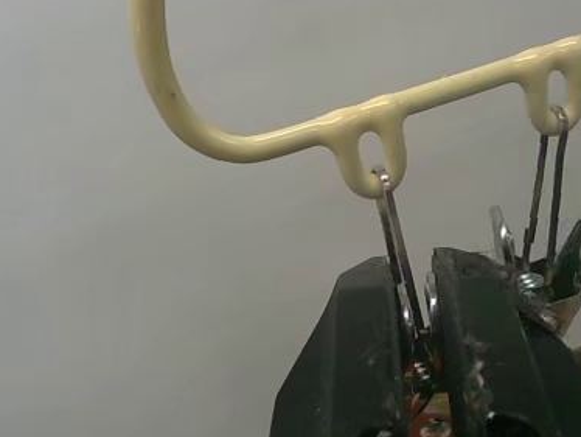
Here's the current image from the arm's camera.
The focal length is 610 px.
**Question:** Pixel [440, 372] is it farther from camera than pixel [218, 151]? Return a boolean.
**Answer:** false

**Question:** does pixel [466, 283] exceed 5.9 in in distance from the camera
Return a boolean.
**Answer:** false

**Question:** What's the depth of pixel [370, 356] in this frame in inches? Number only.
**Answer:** 2.8

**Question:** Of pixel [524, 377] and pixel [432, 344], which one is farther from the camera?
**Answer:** pixel [432, 344]

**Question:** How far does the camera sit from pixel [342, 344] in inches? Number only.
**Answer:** 2.9

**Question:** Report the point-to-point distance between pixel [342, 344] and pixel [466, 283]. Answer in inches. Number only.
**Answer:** 0.8

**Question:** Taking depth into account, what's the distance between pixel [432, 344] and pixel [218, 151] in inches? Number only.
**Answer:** 2.0

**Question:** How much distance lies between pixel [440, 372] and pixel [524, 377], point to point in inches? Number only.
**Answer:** 0.9

